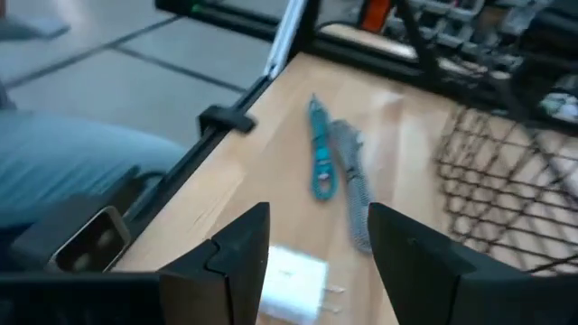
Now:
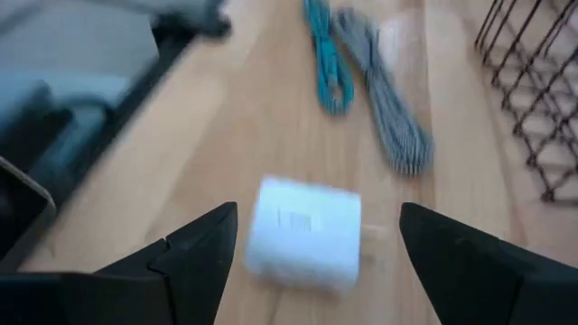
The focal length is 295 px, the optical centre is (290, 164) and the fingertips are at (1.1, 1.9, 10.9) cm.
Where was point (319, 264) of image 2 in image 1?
[295, 305]
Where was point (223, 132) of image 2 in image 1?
[240, 204]
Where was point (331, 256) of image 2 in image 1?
[302, 300]
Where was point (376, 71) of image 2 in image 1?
[355, 171]
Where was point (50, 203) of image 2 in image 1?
[126, 242]
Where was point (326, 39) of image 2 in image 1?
[323, 144]
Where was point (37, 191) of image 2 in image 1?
[123, 233]
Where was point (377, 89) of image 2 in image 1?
[353, 187]
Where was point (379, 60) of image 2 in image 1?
[360, 163]
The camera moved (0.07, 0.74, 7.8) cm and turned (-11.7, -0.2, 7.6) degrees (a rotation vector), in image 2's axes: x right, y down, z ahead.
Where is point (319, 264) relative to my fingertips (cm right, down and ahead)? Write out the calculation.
Match in image 1: (295, 305)
Lens distortion: small
With the camera's turn undone = (295, 305) rotated by (11.7, 0.2, -7.6) degrees = (309, 235)
Parallax in y = 235 - 264 = -29 px
Pixels from centre = 235 - 164 = 71 px
Depth = (focal length · move down - pixels from centre · move ahead) / parallax = (295 · 0.74 - 71 · 7.8) / (-29) = (218.3 - 553.8) / (-29) = -335.5 / (-29) = 11.6 cm
Right of the camera = (x - centre x) · depth / focal length = (319 - 290) · 11.6 / 295 = 1.1 cm
Down from the camera = (y - centre y) · depth / focal length = (264 - 164) · 11.6 / 295 = 3.9 cm
Offset = (right, down, depth) - fingertips = (1.1, 3.9, 11.6) - (1.1, 1.9, 10.9) = (0.0, 2.0, 0.7) cm
Between the fingers? no
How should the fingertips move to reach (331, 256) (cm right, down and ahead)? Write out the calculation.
Match in image 1: (302, 300)
Lens distortion: small
With the camera's turn undone = (302, 300) rotated by (11.7, 0.2, -7.6) degrees = (315, 230)
Parallax in y = 230 - 256 = -26 px
Pixels from centre = 230 - 164 = 66 px
Depth = (focal length · move down - pixels from centre · move ahead) / parallax = (295 · 0.74 - 66 · 7.8) / (-26) = (218.3 - 514.8) / (-26) = -296.5 / (-26) = 11.4 cm
Right of the camera = (x - centre x) · depth / focal length = (331 - 290) · 11.4 / 295 = 1.6 cm
Down from the camera = (y - centre y) · depth / focal length = (256 - 164) · 11.4 / 295 = 3.6 cm
Offset = (right, down, depth) - fingertips = (1.6, 3.6, 11.4) - (1.1, 1.9, 10.9) = (0.5, 1.7, 0.5) cm
Between the fingers? maybe
